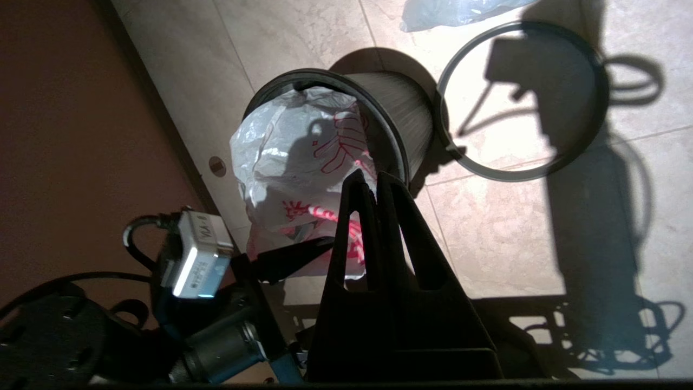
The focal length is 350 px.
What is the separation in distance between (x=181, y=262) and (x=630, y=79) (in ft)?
2.013

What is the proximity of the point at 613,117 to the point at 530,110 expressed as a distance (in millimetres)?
114

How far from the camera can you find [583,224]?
596mm

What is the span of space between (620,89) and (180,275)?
612 millimetres

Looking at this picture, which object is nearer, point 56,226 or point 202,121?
point 56,226

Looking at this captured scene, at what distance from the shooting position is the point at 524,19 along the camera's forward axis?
51.5 cm

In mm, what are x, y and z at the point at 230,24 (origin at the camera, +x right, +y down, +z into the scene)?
(-241, -358, 724)

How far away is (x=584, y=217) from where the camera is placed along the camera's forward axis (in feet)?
1.940

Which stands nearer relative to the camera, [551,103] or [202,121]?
[551,103]

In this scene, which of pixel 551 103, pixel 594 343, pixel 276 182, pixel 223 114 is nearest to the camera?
pixel 276 182

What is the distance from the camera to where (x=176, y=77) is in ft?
2.804

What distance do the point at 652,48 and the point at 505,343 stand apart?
581mm

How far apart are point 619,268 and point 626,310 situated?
90 mm

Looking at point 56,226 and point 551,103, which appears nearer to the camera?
point 551,103

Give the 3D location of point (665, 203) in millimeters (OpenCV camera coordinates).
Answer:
(494, 12, 533)

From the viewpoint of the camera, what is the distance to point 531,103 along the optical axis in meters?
0.557

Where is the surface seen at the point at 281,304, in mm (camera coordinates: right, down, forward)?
(-197, 329, 1055)

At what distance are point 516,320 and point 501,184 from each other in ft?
1.012

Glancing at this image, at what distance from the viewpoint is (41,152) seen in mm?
690

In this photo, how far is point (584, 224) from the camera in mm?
596

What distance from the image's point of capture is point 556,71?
52.5cm

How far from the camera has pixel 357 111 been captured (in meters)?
0.440

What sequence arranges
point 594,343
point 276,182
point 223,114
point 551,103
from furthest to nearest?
point 223,114 > point 594,343 > point 551,103 > point 276,182
